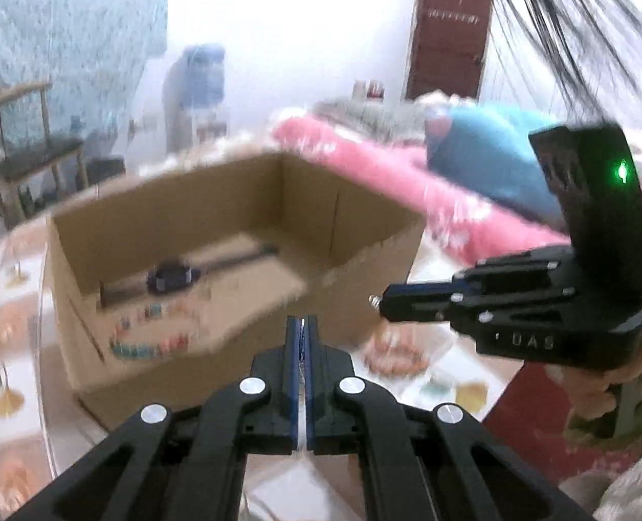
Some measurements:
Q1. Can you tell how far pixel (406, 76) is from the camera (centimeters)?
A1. 265.5 cm

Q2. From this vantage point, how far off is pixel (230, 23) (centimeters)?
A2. 146.6 cm

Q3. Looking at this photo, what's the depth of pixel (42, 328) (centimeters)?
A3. 23.1 cm

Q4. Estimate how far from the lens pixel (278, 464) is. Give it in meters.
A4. 0.190 m

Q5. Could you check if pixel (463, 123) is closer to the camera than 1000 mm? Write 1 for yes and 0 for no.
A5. 1

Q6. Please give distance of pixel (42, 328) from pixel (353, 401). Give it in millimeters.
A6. 344 mm

